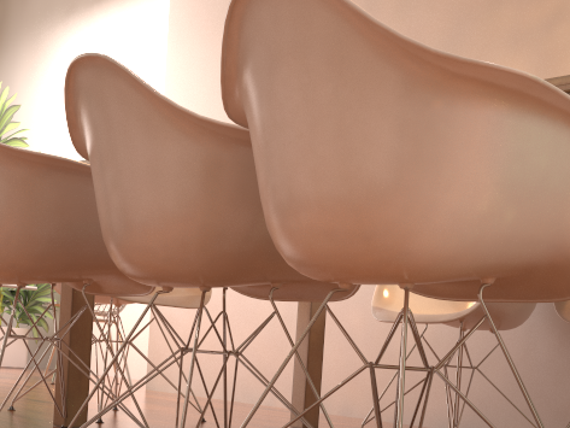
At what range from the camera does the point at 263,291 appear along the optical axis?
2.68 metres

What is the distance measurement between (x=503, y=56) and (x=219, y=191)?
2439 millimetres

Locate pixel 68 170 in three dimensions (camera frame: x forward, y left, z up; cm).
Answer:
(273, 54, 10)

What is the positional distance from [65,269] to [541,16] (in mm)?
2299

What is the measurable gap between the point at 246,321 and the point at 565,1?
225 cm

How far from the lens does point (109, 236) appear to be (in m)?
2.39

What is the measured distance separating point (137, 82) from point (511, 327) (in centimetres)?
199

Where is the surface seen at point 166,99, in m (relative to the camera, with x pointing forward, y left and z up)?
(2.18, 0.23, 0.22)

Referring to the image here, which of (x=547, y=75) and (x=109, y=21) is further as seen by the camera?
(x=109, y=21)

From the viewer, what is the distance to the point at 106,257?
2.85 meters

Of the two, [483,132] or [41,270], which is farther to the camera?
[41,270]

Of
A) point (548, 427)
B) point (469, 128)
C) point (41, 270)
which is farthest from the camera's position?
point (548, 427)

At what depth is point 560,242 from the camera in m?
1.79

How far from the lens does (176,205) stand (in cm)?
223

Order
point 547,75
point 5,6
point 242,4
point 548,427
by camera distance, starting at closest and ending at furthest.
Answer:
point 242,4
point 548,427
point 547,75
point 5,6

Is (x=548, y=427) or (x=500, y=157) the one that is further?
(x=548, y=427)

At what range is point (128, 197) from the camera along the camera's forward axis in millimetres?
2291

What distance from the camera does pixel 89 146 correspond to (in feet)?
7.93

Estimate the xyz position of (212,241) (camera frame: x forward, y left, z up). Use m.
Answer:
(2.23, 0.15, -0.06)

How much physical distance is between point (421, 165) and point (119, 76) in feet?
2.76

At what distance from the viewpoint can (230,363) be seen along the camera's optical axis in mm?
5505

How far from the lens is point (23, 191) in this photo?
8.88 feet

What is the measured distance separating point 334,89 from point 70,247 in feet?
4.25
